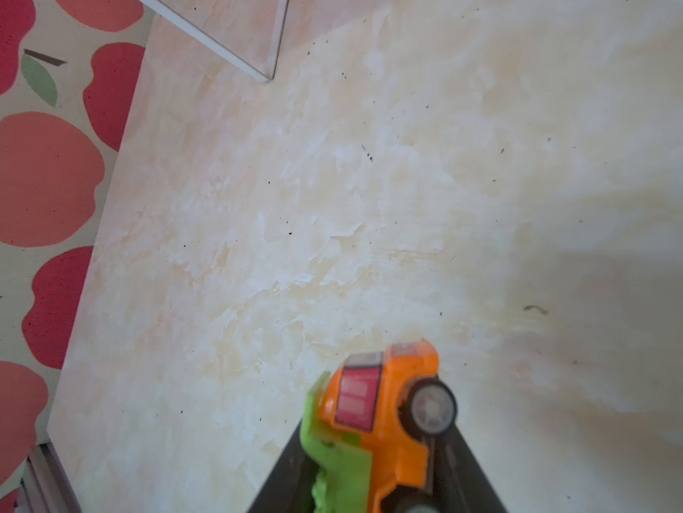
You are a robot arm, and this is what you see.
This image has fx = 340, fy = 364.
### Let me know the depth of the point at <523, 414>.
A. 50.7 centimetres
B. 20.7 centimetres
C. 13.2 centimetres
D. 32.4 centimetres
C

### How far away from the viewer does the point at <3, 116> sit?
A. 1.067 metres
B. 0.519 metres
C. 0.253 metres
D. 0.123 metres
B

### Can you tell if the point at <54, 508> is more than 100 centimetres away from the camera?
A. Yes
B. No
B

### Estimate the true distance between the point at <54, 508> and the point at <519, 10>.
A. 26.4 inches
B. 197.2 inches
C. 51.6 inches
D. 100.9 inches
A

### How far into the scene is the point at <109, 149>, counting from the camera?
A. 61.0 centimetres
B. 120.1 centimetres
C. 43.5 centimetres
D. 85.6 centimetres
A

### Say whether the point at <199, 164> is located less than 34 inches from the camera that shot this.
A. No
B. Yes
B

